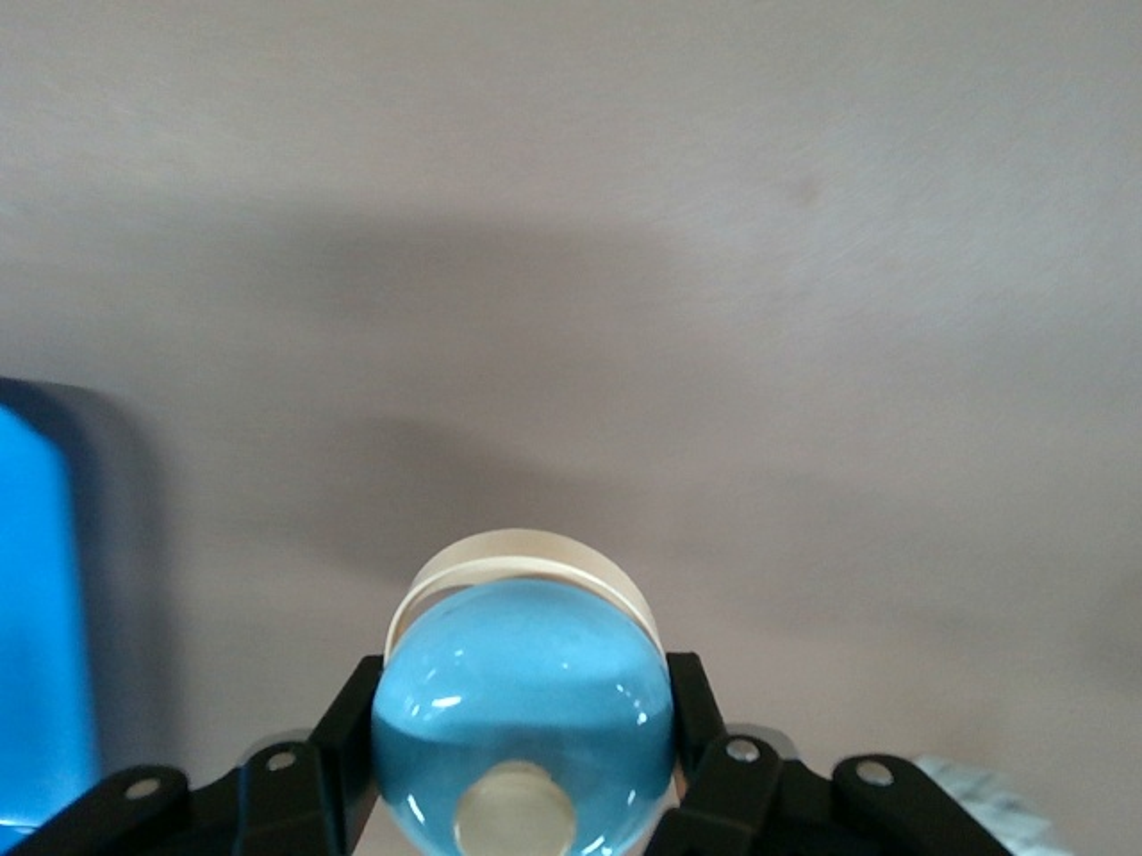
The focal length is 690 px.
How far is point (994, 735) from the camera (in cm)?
27.9
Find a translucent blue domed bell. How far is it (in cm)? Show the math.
Position in the image: (525, 714)
Edges: (377, 692), (670, 692)
Apparent size = 670 - 377 = 293 px
Actual size ~ 5.4 cm
Distance = focal length * actual size / apparent size = 690 * 5.4 / 293 = 12.7 cm
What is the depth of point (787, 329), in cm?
24.0
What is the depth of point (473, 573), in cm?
13.8
